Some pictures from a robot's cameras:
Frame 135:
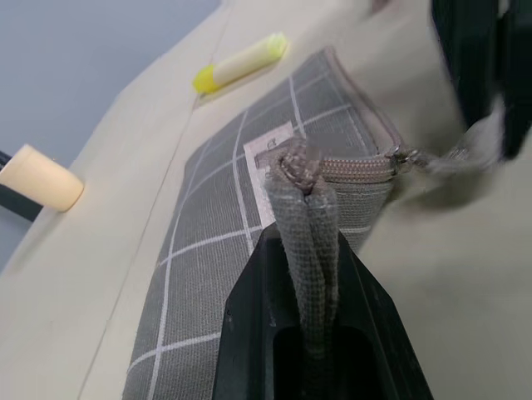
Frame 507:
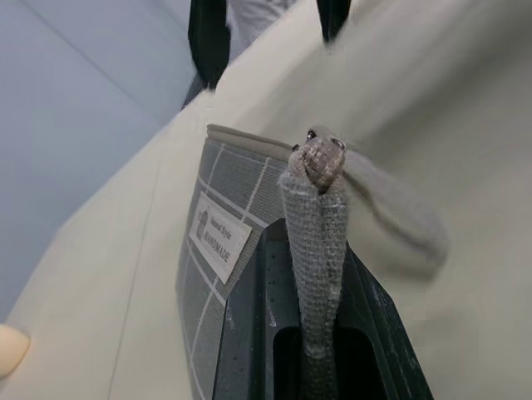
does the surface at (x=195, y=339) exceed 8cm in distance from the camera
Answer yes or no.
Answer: Yes.
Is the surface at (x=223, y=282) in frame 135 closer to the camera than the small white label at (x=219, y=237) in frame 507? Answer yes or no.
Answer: Yes.
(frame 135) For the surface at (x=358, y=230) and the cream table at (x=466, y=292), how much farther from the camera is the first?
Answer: Approximately 2.4cm.
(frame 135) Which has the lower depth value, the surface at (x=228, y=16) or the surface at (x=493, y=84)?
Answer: The surface at (x=493, y=84).
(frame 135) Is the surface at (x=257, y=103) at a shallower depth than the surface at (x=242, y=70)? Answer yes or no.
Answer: Yes.
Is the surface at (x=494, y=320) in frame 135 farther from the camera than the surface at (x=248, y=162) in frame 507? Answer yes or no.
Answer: No.
